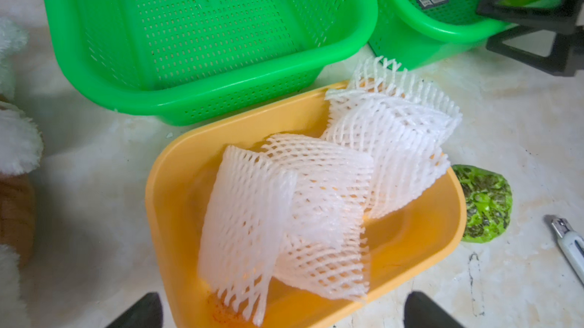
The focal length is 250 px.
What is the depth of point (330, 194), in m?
0.190
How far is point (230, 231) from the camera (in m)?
0.194
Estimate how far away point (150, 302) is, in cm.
8.9
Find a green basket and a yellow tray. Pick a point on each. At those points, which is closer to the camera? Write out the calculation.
Green basket: pixel (193, 32), depth ≈ 31.1 cm
Yellow tray: pixel (416, 235), depth ≈ 24.1 cm
Compare the depths: 24.1 < 31.1
Answer: yellow tray
